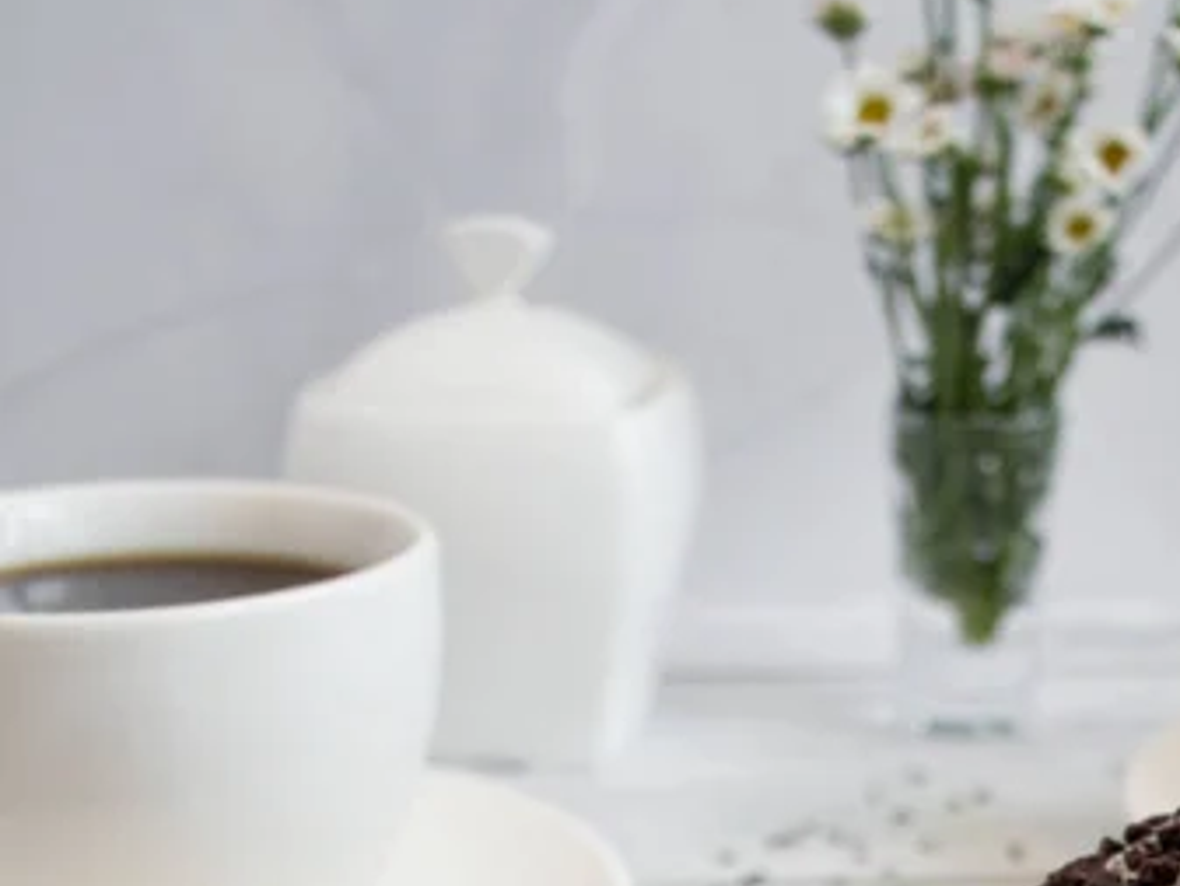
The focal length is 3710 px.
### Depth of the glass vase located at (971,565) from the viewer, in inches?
29.3 in

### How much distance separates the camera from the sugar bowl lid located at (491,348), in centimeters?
72.9 cm

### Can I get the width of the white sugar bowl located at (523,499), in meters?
0.080 m

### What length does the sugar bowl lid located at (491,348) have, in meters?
0.068 m

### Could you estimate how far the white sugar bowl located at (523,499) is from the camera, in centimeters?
72.1 cm

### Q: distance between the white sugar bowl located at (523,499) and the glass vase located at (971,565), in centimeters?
9.2 cm

